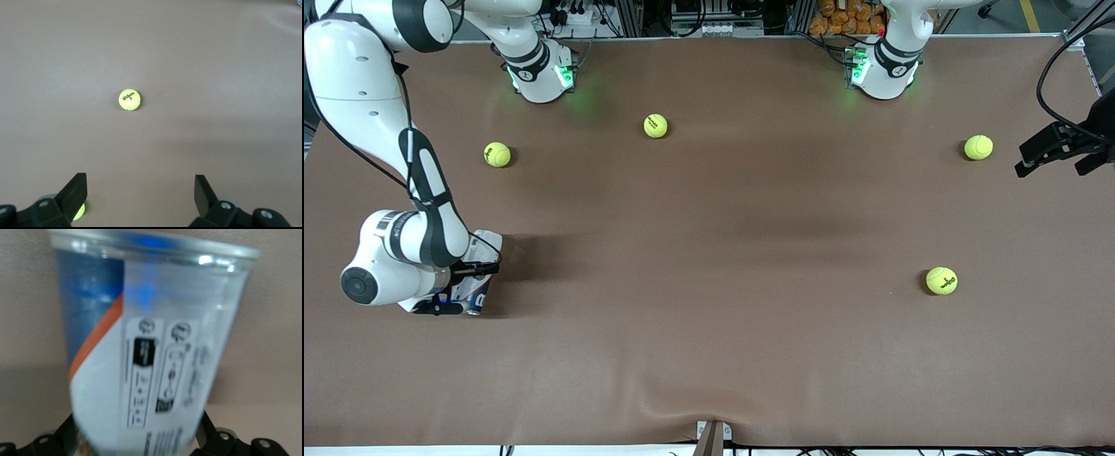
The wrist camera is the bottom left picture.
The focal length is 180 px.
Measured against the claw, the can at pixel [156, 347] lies right.
